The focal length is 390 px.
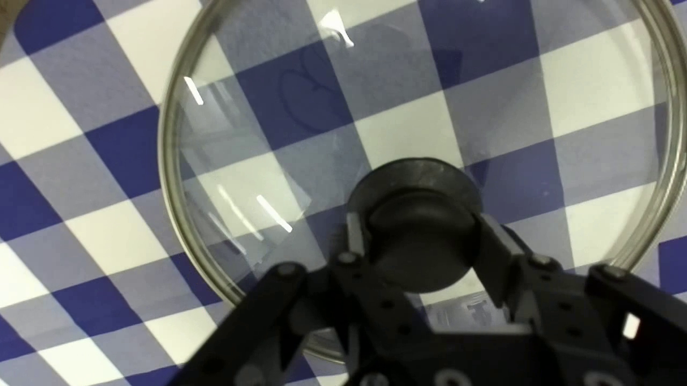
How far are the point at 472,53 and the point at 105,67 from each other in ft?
0.575

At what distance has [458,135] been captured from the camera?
197 millimetres

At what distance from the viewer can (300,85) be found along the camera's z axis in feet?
0.620

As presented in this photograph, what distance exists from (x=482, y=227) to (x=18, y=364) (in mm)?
338

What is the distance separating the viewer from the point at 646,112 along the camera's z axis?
190mm

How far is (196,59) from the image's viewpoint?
0.612ft

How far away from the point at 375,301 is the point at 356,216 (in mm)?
63

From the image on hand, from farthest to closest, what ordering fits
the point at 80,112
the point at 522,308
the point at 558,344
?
the point at 80,112 → the point at 522,308 → the point at 558,344

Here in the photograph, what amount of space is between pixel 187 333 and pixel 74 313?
7.6cm

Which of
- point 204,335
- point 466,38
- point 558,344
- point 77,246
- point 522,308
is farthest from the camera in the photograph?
point 204,335

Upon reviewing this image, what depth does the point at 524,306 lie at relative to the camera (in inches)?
4.20

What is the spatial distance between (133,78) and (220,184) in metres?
0.066

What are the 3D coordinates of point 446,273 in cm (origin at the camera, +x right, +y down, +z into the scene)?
(4.1, 3.2, 15.9)

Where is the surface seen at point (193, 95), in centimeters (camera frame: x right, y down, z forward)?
(-7.4, -4.9, 19.4)

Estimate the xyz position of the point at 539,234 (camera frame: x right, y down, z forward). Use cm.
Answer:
(10.9, 2.2, 21.9)

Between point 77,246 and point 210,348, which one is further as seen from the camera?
point 77,246

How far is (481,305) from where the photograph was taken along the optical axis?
237 mm

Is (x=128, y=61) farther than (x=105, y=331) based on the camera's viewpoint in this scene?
No

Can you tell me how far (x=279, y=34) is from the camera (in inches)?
7.09

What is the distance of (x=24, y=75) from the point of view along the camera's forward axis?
195 millimetres

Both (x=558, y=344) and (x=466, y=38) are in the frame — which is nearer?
(x=558, y=344)

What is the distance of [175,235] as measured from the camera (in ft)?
0.761

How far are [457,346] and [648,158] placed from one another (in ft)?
0.574
